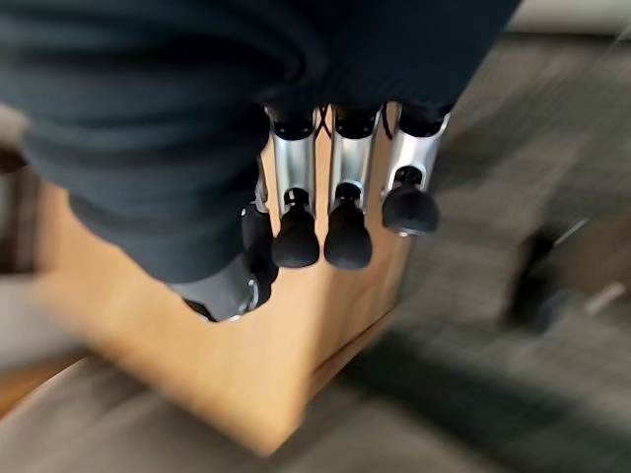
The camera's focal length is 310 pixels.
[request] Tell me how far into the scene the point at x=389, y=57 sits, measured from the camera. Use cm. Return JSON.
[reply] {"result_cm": 6.5}
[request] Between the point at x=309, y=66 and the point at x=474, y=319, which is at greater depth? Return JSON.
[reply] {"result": "point at x=474, y=319"}
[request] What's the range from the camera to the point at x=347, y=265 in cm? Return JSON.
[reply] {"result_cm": 12.5}
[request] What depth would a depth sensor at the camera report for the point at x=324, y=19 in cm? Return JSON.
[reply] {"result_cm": 5.5}
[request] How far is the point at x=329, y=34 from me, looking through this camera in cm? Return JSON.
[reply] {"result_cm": 5.9}
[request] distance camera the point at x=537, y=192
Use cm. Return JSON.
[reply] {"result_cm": 57.0}
